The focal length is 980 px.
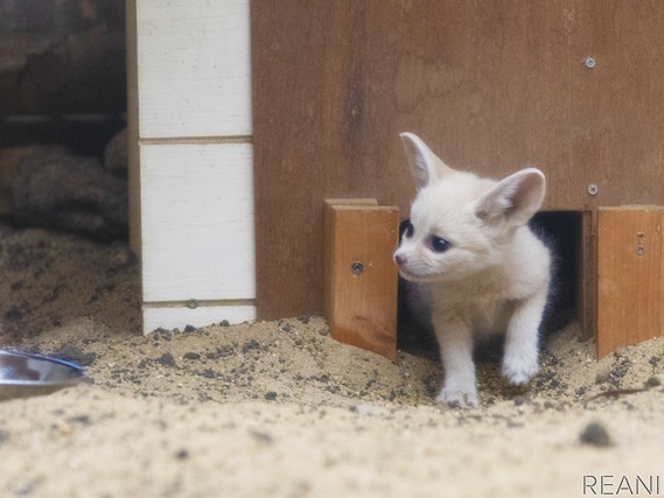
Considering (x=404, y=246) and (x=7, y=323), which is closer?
(x=404, y=246)

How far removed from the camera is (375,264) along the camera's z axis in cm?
386

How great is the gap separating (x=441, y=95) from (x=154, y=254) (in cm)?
136

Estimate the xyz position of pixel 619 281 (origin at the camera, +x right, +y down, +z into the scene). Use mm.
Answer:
(1128, 128, 3835)

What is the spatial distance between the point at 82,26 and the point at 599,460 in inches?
179

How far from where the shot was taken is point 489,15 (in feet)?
13.1

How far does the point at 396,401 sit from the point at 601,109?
4.89 feet

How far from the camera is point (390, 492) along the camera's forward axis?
1.82 m

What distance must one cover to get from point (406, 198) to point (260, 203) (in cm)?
61

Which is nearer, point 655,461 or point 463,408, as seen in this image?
point 655,461

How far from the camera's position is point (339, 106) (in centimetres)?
404

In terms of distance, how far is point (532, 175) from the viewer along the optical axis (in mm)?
3488

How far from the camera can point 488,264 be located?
149 inches

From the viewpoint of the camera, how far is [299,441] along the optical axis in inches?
84.4

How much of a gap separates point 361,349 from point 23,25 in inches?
125

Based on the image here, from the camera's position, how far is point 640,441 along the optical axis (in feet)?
6.95

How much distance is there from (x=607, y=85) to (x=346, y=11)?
1.11 meters

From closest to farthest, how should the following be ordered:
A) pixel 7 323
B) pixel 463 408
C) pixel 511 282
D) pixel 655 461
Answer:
pixel 655 461 → pixel 463 408 → pixel 511 282 → pixel 7 323

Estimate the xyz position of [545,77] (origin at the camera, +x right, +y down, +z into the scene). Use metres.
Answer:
(0.88, -0.71, 4.02)

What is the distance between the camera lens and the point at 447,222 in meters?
3.68

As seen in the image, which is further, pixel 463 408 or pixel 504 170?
pixel 504 170

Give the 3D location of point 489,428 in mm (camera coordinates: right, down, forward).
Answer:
(377, 430, 2338)

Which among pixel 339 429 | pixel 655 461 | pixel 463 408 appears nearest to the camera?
pixel 655 461
